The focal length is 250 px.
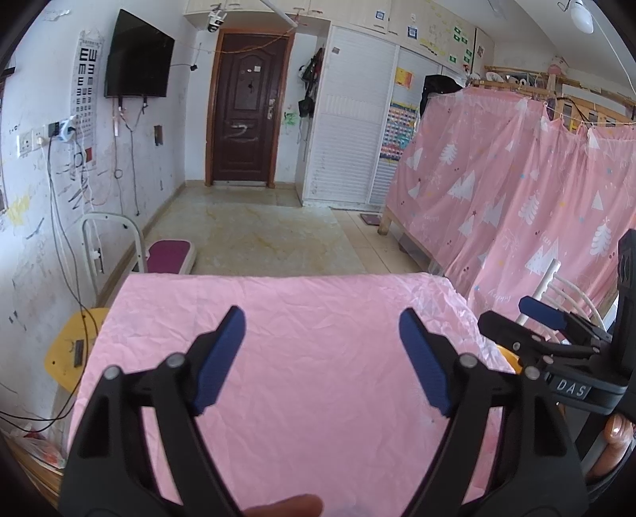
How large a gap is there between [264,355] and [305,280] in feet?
0.503

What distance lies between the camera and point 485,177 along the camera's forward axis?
4.123 feet

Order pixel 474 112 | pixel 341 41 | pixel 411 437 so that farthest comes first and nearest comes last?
1. pixel 341 41
2. pixel 474 112
3. pixel 411 437

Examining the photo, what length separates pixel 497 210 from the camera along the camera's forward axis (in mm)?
1164

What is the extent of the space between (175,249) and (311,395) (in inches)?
60.01

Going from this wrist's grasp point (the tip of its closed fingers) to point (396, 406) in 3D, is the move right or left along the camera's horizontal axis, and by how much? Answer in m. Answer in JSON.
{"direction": "right", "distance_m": 0.082}

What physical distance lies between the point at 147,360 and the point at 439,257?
5.470 ft

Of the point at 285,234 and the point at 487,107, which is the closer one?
the point at 487,107

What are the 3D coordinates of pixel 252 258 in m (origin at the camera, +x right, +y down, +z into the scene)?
(-0.493, 0.053, 1.699)

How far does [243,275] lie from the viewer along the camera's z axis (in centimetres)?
153.5

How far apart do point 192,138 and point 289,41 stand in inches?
64.98

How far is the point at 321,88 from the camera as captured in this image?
1.998 metres

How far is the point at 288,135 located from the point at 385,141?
116.1 centimetres

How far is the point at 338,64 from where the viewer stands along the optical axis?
188.7 cm

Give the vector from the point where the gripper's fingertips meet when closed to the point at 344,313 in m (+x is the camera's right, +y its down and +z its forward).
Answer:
(0.033, 0.053, 0.209)

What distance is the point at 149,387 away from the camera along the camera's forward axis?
5.8 cm

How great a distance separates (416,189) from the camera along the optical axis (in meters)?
1.826

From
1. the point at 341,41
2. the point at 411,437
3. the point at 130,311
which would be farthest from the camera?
the point at 341,41

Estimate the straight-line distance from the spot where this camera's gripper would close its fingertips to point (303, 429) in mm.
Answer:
149

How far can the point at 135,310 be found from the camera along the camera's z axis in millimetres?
260

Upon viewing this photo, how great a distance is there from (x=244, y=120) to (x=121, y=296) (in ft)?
9.437

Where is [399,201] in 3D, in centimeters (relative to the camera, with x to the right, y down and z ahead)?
(67.4, -43.3, 201.5)

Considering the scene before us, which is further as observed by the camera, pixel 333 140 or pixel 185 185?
pixel 185 185

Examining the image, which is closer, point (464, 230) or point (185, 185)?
point (464, 230)

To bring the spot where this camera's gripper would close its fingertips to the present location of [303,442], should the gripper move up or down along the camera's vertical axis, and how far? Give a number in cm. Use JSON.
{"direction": "down", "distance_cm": 14.3}

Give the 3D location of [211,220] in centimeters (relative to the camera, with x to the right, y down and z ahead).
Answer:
(-101.2, -28.5, 208.2)

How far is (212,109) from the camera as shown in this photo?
231.6cm
